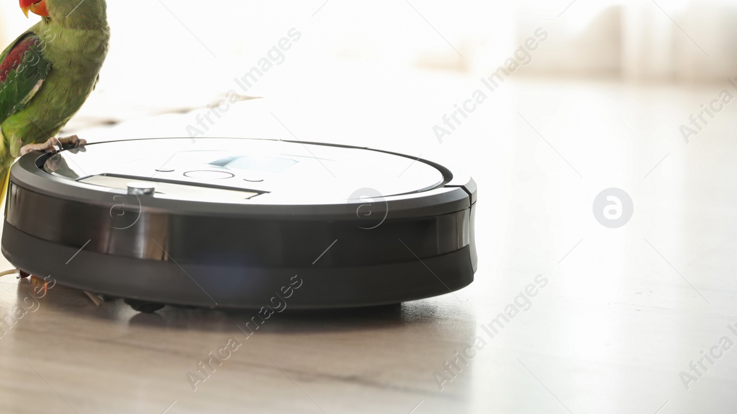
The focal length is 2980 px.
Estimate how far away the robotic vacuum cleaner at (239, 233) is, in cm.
187.5
